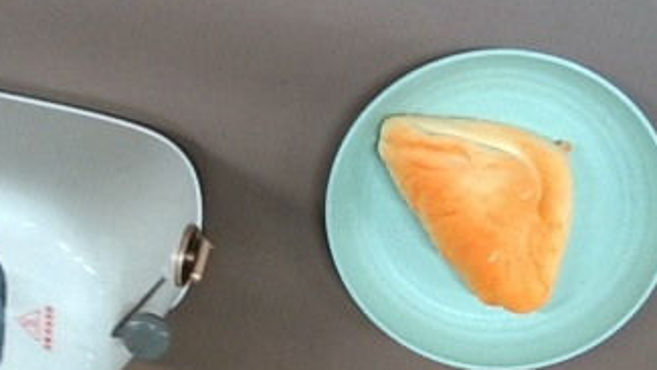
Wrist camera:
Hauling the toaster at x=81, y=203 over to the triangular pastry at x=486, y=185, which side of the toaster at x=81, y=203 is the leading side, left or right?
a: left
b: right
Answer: b: right
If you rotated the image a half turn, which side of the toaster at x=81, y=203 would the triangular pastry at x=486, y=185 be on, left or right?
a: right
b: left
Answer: b: left
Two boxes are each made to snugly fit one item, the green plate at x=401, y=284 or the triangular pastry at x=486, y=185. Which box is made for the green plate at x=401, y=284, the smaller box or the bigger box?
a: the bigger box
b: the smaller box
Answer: a: the bigger box
